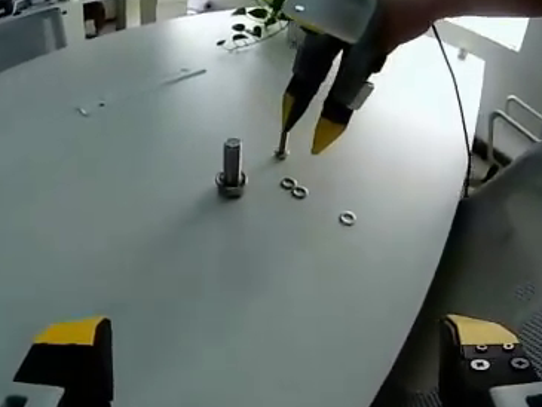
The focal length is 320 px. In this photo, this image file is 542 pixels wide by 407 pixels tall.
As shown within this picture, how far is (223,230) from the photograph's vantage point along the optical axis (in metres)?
0.319

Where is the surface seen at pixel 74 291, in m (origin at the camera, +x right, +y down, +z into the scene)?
(-0.180, 0.084, 0.241)

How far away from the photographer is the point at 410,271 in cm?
30.1

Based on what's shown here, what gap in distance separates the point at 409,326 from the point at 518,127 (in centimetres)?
129.4

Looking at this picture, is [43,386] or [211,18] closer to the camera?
[43,386]

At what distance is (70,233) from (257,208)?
8.33 inches

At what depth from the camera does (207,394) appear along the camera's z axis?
0.199 metres

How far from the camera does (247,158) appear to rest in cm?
41.7

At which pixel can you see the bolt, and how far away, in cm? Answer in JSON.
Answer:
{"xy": [230, 164], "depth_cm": 33.1}

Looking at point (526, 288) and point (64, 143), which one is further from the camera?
point (64, 143)

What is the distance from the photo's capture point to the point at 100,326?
0.094m

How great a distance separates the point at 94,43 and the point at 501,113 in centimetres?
161.5

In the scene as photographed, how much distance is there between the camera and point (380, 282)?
28.8 cm

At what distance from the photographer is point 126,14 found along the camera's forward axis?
2815 millimetres

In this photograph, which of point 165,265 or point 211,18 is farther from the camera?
point 211,18

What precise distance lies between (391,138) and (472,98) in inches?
21.05

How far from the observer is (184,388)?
7.84 inches

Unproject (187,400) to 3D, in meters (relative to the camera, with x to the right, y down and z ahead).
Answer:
(-0.060, 0.145, 0.193)
